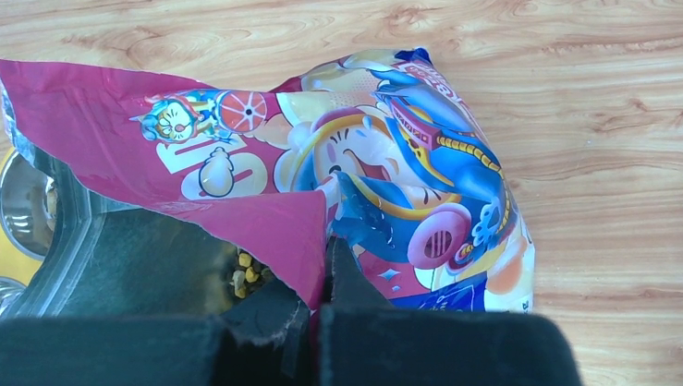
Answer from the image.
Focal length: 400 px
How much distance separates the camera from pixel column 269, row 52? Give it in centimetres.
43.9 cm
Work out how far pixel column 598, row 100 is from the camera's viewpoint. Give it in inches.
15.5 in
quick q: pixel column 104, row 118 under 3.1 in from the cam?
no
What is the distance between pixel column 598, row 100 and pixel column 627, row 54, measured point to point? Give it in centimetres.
5.2 cm
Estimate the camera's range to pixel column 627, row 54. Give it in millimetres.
393 mm
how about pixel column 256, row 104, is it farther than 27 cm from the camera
no
